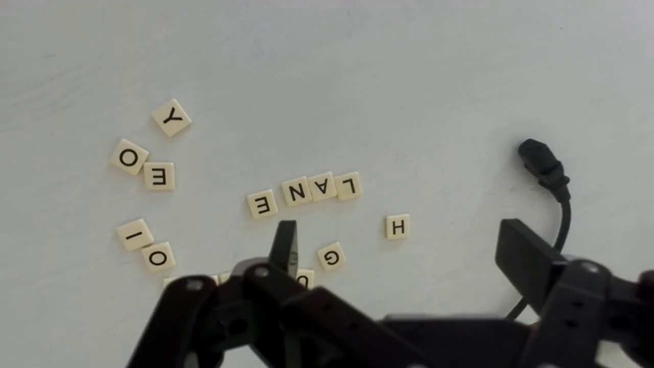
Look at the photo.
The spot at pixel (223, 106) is zero inches above the tabletop.
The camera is ten inches above the tabletop.
